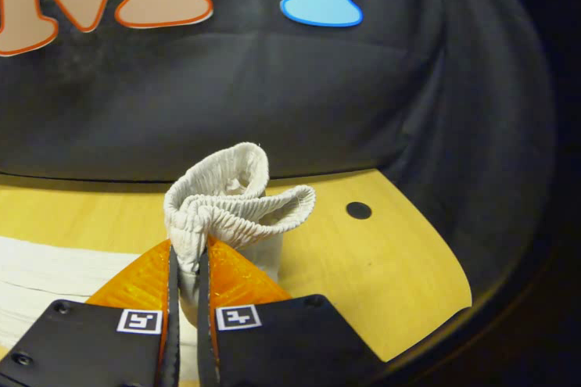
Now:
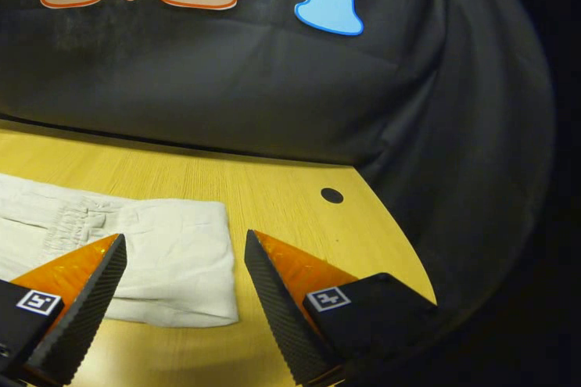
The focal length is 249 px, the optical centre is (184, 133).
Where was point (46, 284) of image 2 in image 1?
on the gripper
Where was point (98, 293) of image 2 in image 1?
on the gripper
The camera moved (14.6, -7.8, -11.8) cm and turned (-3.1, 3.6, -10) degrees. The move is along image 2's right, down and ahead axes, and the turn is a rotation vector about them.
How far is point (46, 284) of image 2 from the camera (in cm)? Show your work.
Same point in image 1: it moves with the camera, so can't triangulate
Depth: about 7.7 cm
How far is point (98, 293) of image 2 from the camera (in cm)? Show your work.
Same point in image 1: it moves with the camera, so can't triangulate
Depth: about 8.5 cm
